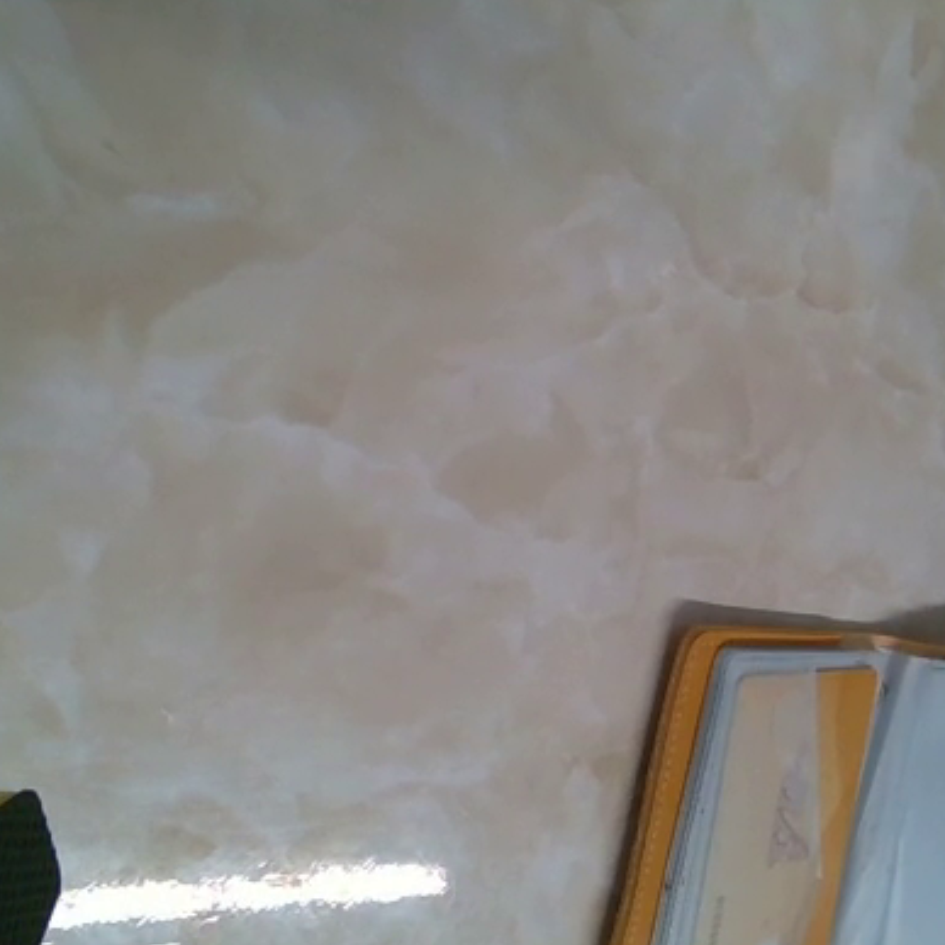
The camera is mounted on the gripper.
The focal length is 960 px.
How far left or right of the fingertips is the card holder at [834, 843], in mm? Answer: Right by 84 mm
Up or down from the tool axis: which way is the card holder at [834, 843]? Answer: Down
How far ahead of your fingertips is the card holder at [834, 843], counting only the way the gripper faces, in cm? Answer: Approx. 12.0 cm
